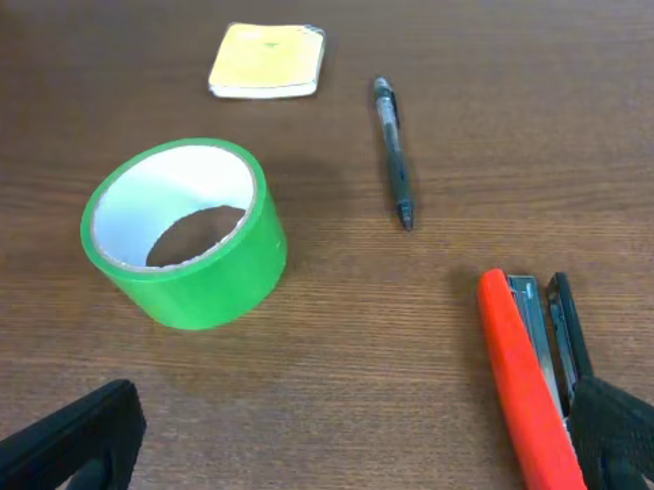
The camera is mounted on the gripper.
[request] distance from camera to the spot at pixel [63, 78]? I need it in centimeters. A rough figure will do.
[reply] 39 centimeters.
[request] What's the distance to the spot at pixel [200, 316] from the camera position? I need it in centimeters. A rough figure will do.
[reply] 22 centimeters.
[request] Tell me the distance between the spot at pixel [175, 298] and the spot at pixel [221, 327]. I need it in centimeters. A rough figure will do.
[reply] 3 centimeters.
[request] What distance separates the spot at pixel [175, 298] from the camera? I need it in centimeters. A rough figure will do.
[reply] 21 centimeters.
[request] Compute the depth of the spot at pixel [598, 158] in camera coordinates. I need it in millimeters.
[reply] 260 millimeters.
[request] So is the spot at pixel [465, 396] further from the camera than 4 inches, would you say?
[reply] Yep.
